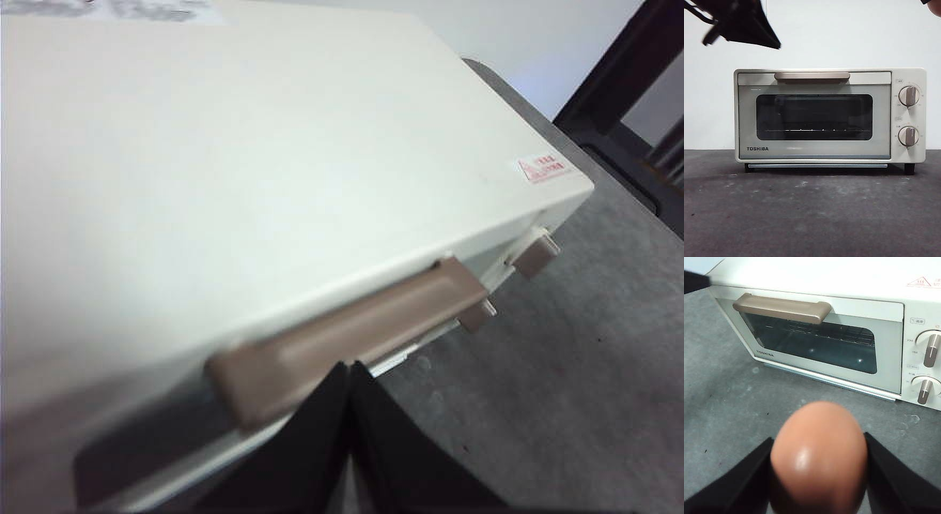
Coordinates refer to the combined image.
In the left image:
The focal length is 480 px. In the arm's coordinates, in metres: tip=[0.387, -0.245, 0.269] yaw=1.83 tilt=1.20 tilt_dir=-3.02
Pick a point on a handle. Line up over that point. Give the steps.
Handle: pixel (343, 348)
Going straight down, the gripper lands at: (317, 436)
Error right in the image ≈ 0.011 m
Error up in the image ≈ 0.042 m
Image right, in the arm's axes = (cos(yaw), sin(yaw)) = (cos(1.83), sin(1.83)) = (-0.256, 0.967)
Image up, in the arm's axes = (-sin(yaw), cos(yaw)) = (-0.967, -0.256)
Move = error right × image right + error up × image up = 0.011 × (-0.256, 0.967) + 0.042 × (-0.967, -0.256) = (-0.043, 0.000) m
Target = tip + move = (0.387, -0.245) + (-0.043, 0.000) = (0.344, -0.245) m
Length of the move = √((-0.043)² + 0.000²) = 0.043 m
Lined up before the move (within 0.02 m)? 0.043 ≥ 0.02, so no
